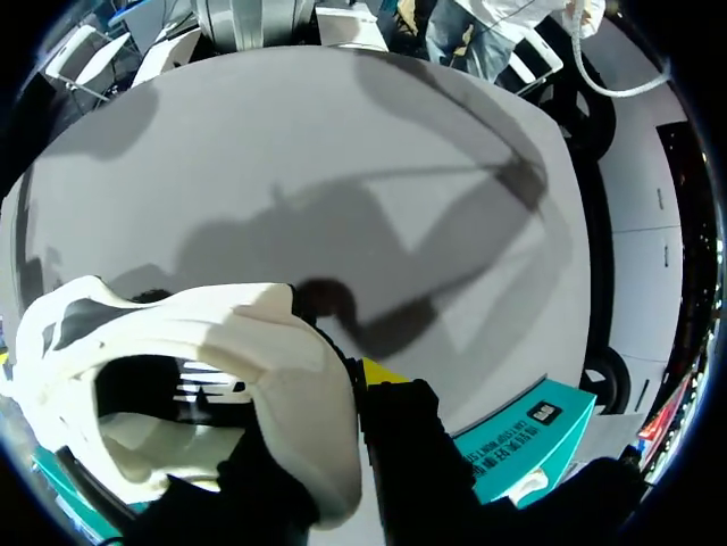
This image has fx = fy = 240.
Q: Give the depth of the spot at x=244, y=96 relative to the camera. Use m. Round it.
A: 0.21 m
Q: Distance between the spot at x=302, y=160 and the spot at x=519, y=274 please
Use m. Round it.
A: 0.35 m
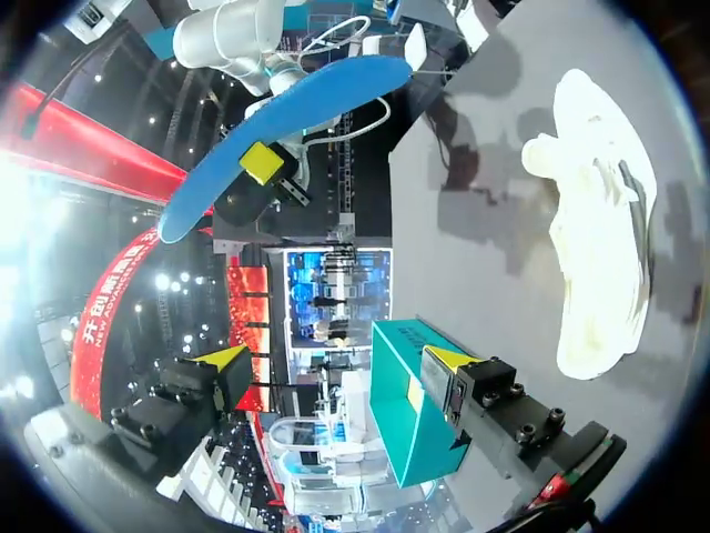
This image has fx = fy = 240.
Q: Give the depth of the spot at x=275, y=330 relative to the camera. Use m. Round it.
A: 5.65 m
Q: Distance between the spot at x=414, y=87 and the spot at x=529, y=190 please
Use m. Round it.
A: 2.40 m
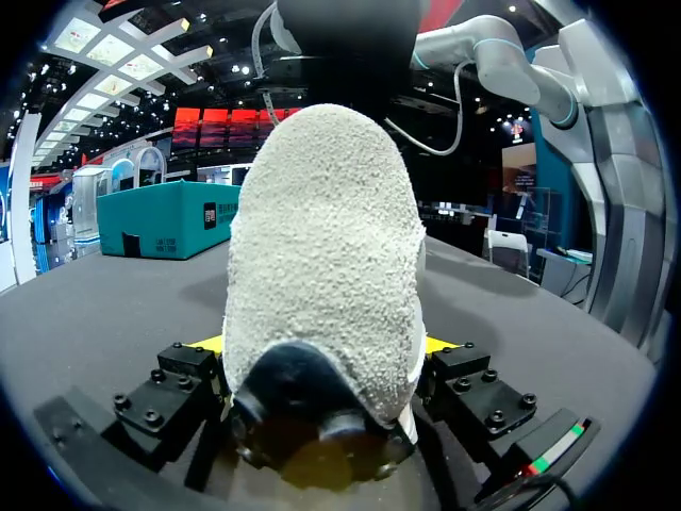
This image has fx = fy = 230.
Q: Give the depth of the spot at x=490, y=268 relative to the camera. Use m. Round it.
A: 0.36 m
Q: Distance between the spot at x=248, y=144 and the spot at x=490, y=268 please
Use m. Round it.
A: 5.35 m
